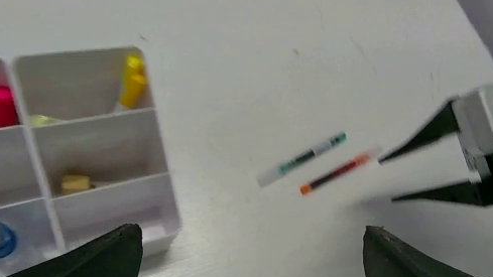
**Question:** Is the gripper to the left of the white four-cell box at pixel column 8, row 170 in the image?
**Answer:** no

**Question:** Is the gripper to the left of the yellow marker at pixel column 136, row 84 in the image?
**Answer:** no

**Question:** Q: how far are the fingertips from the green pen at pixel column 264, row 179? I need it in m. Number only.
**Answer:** 0.317

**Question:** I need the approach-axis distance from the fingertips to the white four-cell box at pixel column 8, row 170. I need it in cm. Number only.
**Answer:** 14.2

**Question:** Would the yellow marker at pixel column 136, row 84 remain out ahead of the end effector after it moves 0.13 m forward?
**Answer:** yes

